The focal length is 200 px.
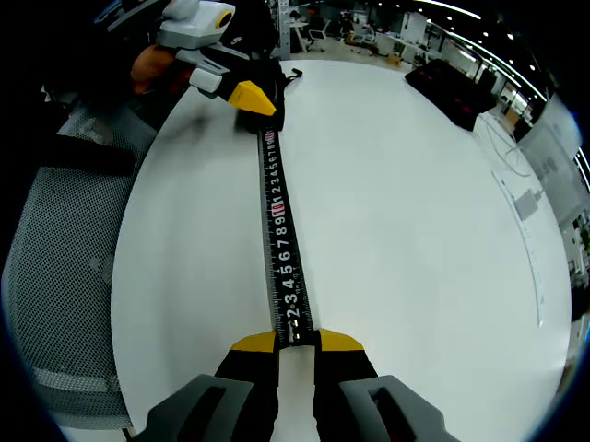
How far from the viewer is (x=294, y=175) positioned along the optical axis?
0.180 m

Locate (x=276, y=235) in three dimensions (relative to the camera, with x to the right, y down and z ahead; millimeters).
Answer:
(-14, 0, 134)

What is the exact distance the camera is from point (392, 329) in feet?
0.402

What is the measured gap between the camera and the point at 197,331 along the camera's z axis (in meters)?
0.124

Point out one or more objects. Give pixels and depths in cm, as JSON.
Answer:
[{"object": "blade", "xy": [281, 249], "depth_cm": 12.8}]

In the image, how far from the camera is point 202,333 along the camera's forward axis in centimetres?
12.4

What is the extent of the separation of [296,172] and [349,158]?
5.9 centimetres

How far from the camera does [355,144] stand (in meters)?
0.197

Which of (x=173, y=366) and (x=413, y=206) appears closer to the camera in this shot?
(x=173, y=366)

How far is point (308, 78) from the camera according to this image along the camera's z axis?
0.918 feet

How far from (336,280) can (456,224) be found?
149 mm

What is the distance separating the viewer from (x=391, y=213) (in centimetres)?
16.1

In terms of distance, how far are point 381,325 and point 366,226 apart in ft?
0.267

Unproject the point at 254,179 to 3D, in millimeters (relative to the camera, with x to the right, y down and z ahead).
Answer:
(-40, -54, 181)

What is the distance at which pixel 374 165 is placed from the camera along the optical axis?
0.184 meters

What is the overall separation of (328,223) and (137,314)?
0.638ft

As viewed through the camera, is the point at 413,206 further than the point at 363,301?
Yes

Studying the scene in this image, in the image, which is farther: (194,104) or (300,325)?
(194,104)
